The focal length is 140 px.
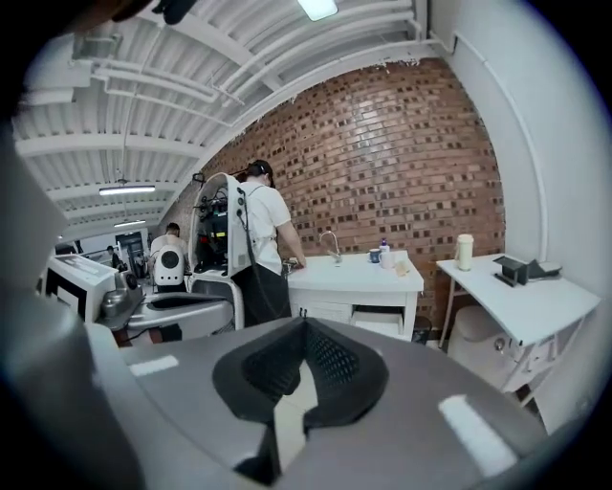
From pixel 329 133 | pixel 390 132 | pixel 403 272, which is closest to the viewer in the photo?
pixel 403 272

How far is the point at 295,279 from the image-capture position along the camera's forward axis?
83.5 cm

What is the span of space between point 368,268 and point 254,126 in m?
1.864

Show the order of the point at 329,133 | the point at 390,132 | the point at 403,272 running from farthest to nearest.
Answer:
1. the point at 329,133
2. the point at 390,132
3. the point at 403,272

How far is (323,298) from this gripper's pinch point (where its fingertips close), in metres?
0.730

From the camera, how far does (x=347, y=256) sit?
3.708 ft

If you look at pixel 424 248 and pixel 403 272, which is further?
pixel 424 248

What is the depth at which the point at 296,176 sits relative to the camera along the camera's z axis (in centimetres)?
122.6

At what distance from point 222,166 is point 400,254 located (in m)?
2.283

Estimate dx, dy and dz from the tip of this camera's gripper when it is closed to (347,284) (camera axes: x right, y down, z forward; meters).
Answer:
(0.202, 0.141, 0.564)

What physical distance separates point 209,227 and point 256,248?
26.6 centimetres

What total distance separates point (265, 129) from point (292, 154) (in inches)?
20.33

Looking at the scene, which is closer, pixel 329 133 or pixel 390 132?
pixel 390 132

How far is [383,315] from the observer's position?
0.643 metres

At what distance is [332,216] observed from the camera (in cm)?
115.8

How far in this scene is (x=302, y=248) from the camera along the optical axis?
1.332 m

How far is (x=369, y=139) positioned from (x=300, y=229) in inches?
37.02

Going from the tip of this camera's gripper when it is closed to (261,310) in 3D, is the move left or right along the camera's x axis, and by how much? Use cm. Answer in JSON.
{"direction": "left", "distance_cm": 22.3}

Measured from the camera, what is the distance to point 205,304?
0.424 feet

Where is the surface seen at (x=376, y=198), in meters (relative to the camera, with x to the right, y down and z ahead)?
(0.511, -0.340, 0.983)

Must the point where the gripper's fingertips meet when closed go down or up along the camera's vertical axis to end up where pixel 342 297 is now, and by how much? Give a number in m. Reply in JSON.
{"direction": "down", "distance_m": 0.225}

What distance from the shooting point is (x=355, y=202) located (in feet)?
3.466

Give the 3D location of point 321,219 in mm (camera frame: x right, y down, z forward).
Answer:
(123, -210, 1201)

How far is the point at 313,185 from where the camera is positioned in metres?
1.177

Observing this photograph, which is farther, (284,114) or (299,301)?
(284,114)

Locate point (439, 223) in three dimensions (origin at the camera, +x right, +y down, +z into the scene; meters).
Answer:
(0.936, -0.150, 0.807)

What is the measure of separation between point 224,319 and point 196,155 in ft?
9.843
